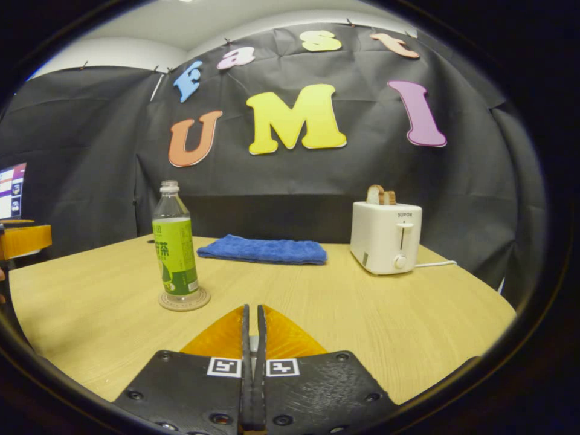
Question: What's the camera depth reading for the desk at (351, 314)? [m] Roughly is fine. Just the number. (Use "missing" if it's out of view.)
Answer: 0.24

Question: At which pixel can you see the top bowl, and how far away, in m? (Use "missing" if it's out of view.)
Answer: missing

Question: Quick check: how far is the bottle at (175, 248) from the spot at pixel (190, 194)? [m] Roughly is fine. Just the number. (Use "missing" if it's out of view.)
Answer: 0.61

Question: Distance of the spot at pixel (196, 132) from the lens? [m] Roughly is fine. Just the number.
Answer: 0.74

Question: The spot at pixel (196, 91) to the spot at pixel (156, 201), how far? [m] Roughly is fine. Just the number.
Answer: 0.73

